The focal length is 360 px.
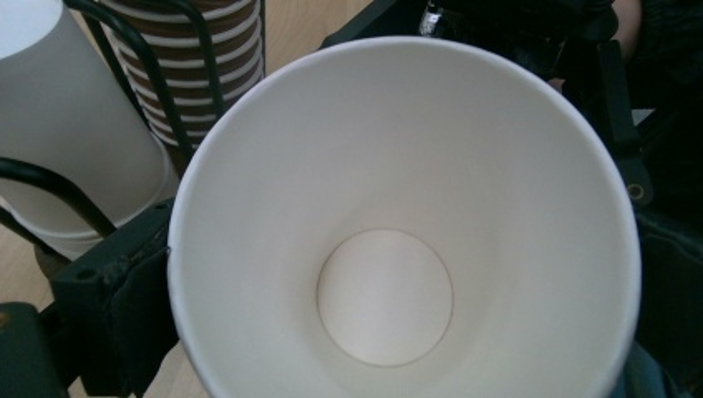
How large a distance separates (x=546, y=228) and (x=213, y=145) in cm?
7.3

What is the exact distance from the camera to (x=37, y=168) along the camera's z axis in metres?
0.114

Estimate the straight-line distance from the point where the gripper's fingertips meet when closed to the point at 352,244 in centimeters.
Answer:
2.3

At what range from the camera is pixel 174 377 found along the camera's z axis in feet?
0.642

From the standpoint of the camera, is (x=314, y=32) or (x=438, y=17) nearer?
(x=438, y=17)

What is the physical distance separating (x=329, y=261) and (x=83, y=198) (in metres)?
0.091

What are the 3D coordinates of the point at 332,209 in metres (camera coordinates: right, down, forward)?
(-0.006, 0.003, 0.114)

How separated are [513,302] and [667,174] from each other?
0.282 meters

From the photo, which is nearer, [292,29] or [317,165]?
[317,165]

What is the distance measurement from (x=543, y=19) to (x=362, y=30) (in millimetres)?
61

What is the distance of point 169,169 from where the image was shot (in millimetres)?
202

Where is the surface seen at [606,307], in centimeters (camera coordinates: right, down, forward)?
(4.5, 1.9, 6.3)

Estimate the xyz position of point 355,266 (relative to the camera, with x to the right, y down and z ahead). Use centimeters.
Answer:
(0.1, 2.4, 12.8)

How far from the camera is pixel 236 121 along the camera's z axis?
2.93 inches

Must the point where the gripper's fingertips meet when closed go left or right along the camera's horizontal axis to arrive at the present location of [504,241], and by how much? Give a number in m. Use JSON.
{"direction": "right", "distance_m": 0.029}

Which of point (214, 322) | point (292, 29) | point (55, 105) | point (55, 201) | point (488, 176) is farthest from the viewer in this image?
point (292, 29)

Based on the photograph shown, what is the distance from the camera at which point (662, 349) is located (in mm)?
62

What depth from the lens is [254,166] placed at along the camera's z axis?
0.272 feet

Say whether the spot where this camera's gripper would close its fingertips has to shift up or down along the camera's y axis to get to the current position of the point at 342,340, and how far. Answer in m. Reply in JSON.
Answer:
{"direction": "down", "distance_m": 0.038}

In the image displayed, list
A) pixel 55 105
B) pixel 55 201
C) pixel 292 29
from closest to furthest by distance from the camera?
pixel 55 105
pixel 55 201
pixel 292 29

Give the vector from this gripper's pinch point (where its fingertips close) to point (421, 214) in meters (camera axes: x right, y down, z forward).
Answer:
(0.014, -0.002, 0.005)

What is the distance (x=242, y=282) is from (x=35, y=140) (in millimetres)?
109

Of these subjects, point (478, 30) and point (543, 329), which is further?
point (478, 30)

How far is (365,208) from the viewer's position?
122 mm

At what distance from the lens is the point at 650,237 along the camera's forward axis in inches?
2.49

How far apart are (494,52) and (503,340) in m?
0.101

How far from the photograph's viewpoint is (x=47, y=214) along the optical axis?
0.524 ft
